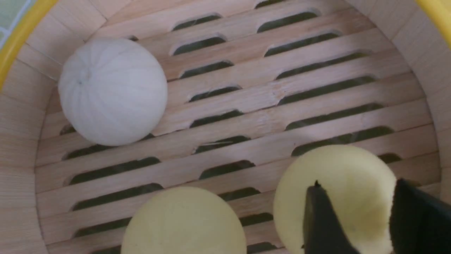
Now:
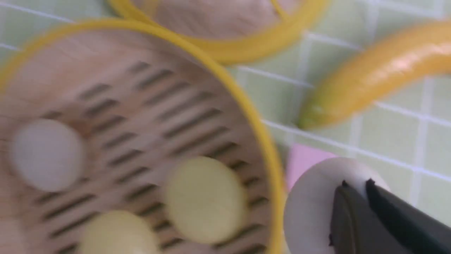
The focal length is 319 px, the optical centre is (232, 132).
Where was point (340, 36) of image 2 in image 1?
out of view
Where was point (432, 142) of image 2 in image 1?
out of view
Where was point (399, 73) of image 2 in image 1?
out of view
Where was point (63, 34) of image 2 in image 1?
out of view
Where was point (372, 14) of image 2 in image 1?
out of view
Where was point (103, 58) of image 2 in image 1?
out of view
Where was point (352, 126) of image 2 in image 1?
out of view
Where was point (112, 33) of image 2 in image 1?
out of view
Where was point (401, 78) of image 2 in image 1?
out of view
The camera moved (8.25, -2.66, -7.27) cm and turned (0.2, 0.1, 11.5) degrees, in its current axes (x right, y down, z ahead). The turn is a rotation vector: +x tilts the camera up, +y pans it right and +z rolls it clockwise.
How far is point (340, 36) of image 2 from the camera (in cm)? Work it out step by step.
Match in image 1: out of view, so can't triangulate
Depth by eye: about 24.6 cm
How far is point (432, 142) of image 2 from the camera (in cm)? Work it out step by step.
Match in image 1: out of view, so can't triangulate
Depth by eye: about 22.9 cm
